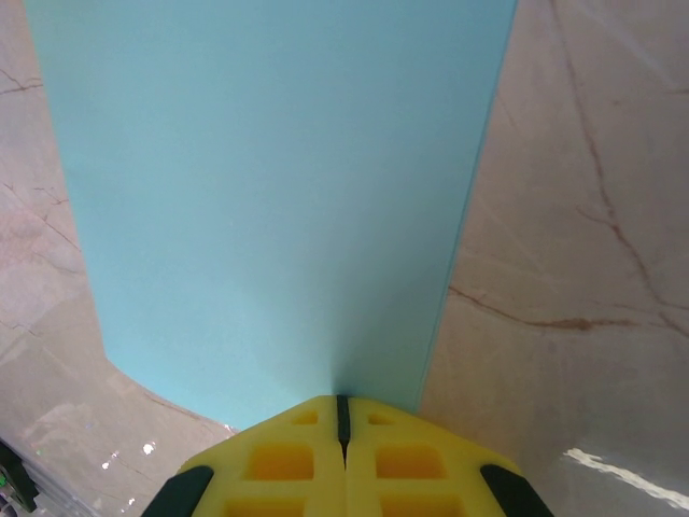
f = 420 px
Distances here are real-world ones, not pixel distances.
> Compute the norm of the vector from pixel [234, 178] to pixel [138, 207]. Reply in plain English.
The 3D distance between pixel [234, 178] and pixel [138, 207] comes to 3.3cm.
> the depth at pixel [234, 178]? Reply in plain English.
Seen from the camera, pixel [234, 178] lies at a depth of 7.9cm.
> In three-dimensional space, how far apart are pixel [96, 67] and pixel [524, 167]? Reply in plain English.
The direct distance between pixel [96, 67] and pixel [524, 167] works out to 8.3cm.
> Please identify which of pixel [391, 227] and pixel [213, 266] is nearest the camera. Reply in plain English.
When pixel [391, 227] and pixel [213, 266] are compared by distance to the camera, the closer is pixel [391, 227].
> Estimate the camera's range to pixel [524, 167]. Reply in plain English.
Along the camera's viewing axis, pixel [524, 167] is 5.3cm out.
> Range to pixel [416, 201]? Reply in plain English.
Measured from the camera, pixel [416, 201] is 6.3cm away.
> What depth does the camera see pixel [96, 67] at? Reply in plain English.
The distance from the camera to pixel [96, 67] comes out to 8.4cm.
> Is pixel [138, 207] at less than 17cm from the camera? Answer yes or no.
yes
